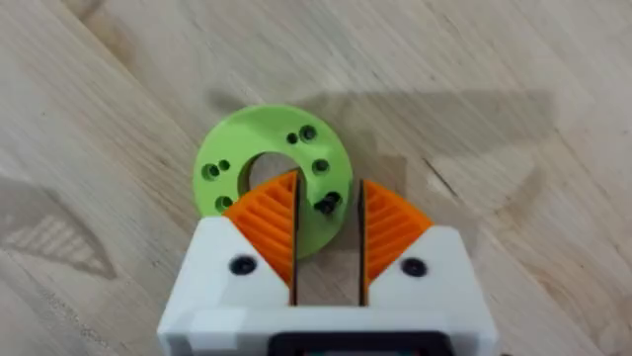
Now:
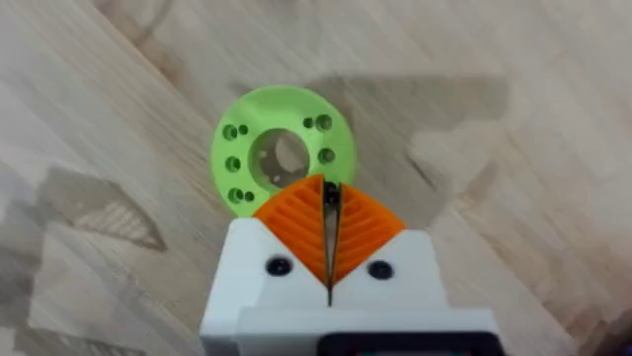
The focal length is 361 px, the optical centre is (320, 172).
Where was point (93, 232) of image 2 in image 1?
[24, 254]
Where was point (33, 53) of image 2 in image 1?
out of view
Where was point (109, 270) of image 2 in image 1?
[44, 302]
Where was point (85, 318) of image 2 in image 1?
out of view
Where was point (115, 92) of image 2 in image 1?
[53, 76]
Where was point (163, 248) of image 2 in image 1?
[112, 275]
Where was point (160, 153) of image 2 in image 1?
[109, 154]
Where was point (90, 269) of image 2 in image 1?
[20, 300]
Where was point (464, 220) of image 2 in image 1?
[501, 244]
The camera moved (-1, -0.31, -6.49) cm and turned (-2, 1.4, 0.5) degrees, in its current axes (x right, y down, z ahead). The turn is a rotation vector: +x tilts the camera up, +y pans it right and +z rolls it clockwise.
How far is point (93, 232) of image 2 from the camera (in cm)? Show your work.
Match in image 1: (24, 254)
Lens distortion: small
Without the rotation = (24, 254) rotated by (2, -1.4, -0.5) degrees = (12, 245)
Parallax in x = 12 − 93 = -81 px
Pixels from centre = 12 − 320 = -308 px
Depth = (focal length × move right − pixels from centre × move ahead) / parallax = (361 × (-1) − (-308) × (-6.49)) / (-81) = (-361 − 1998.92) / (-81) = -2359.92 / (-81) = 29.1 cm
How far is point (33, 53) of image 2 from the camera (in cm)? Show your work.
Match in image 1: out of view, so can't triangulate
Depth ≈ 27.4 cm
